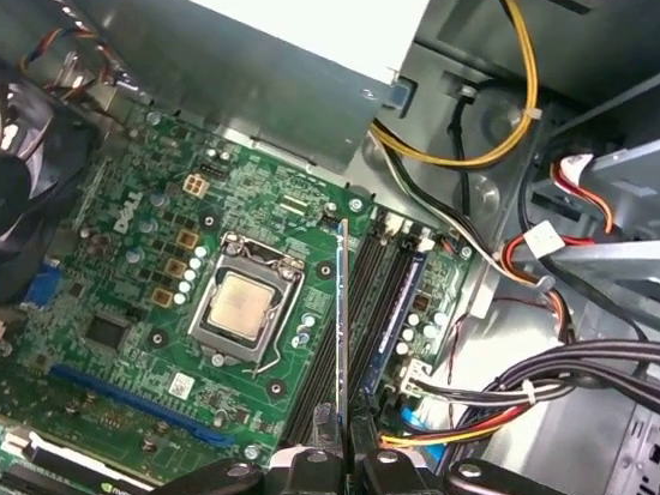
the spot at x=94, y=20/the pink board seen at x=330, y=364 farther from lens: Not in frame.
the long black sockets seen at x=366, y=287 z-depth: 28.2 cm.
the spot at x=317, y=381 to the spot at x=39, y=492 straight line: 16.8 cm.
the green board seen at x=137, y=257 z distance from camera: 26.9 cm.
